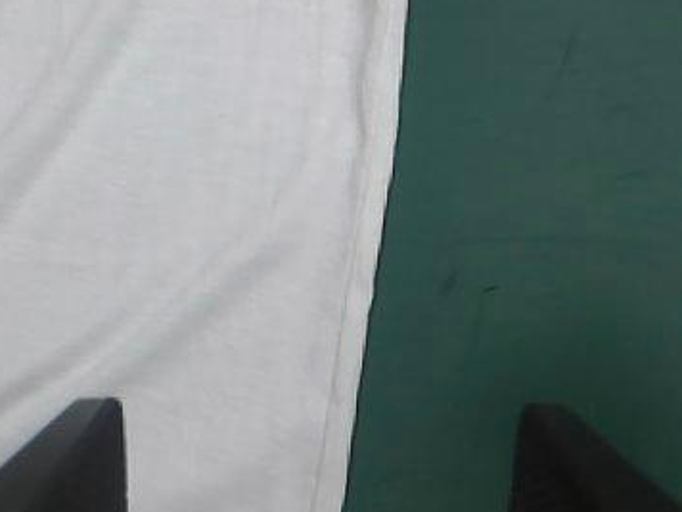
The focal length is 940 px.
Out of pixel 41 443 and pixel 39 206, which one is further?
pixel 39 206

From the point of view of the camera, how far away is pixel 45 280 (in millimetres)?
337

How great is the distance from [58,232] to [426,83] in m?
0.141

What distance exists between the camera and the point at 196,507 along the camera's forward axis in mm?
318

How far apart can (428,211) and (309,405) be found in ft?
0.244

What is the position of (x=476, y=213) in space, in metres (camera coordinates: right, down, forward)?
(0.043, -0.014, 0.306)

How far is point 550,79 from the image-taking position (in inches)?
11.99

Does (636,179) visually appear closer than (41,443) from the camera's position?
No

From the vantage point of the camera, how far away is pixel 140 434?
32.4 cm

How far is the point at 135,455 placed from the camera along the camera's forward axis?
324 millimetres

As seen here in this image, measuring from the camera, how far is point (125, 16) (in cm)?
34.4

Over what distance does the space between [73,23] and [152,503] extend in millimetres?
176

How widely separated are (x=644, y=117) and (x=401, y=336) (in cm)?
10.2

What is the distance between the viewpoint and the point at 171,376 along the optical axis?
12.67 inches

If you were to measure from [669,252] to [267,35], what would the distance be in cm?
15.1

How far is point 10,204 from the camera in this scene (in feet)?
1.136

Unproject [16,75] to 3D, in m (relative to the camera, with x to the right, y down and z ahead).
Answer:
(-0.123, -0.068, 0.353)

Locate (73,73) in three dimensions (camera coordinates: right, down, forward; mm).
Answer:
(-99, -68, 346)

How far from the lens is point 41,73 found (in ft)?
1.152
